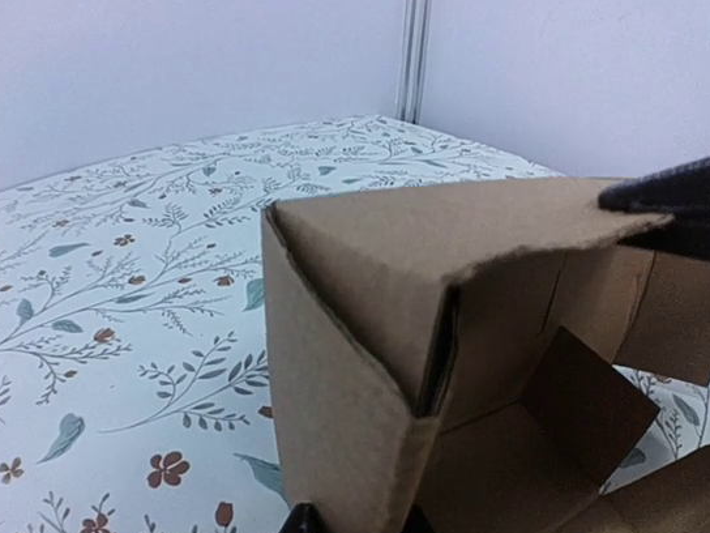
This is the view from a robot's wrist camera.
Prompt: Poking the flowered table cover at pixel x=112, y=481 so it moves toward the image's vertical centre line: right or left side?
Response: left

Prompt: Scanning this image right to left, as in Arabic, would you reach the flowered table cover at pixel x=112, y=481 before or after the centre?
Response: after

